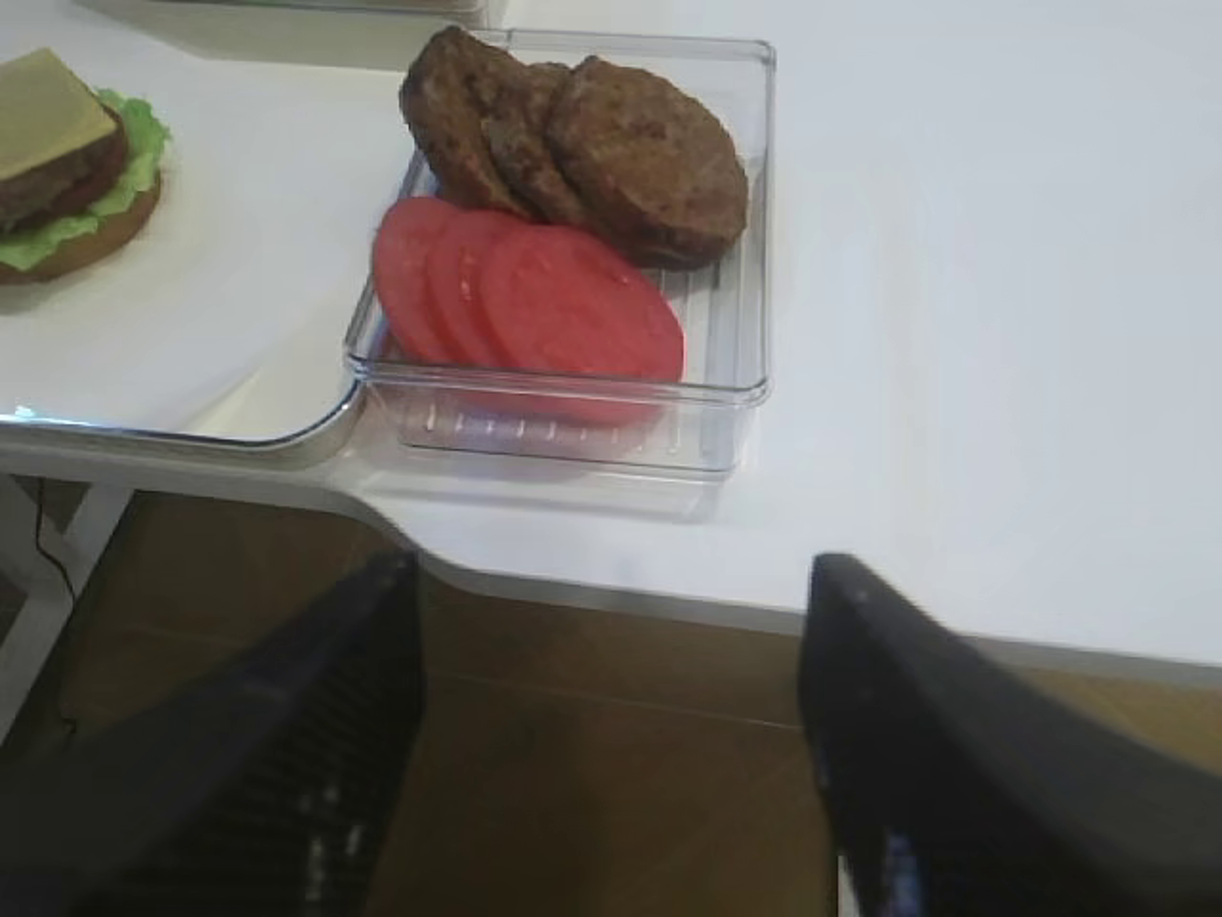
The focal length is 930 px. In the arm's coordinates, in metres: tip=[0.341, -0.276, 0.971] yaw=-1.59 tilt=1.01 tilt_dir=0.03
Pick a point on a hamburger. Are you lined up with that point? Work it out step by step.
Hamburger: at (67, 161)
Where the gripper would land, going straight down: (648, 872)
Gap right in the picture: about -0.215 m
Gap up in the picture: about 0.240 m
Picture right, in the arm's axes = (cos(yaw), sin(yaw)) = (cos(-1.59), sin(-1.59)) = (-0.019, -1.000)
Picture up, in the arm's axes = (-sin(yaw), cos(yaw)) = (1.000, -0.019)
Move = gap right * picture right + gap up * picture up = -0.215 * (-0.019, -1.000) + 0.240 * (1.000, -0.019) = (0.244, 0.210) m
Target = tip + move = (0.341, -0.276) + (0.244, 0.210) = (0.585, -0.066) m
Distance to move = sqrt(0.244^2 + 0.210^2) = 0.322 m
Lined up (within 0.02 m)? 0.322 >= 0.02, so no
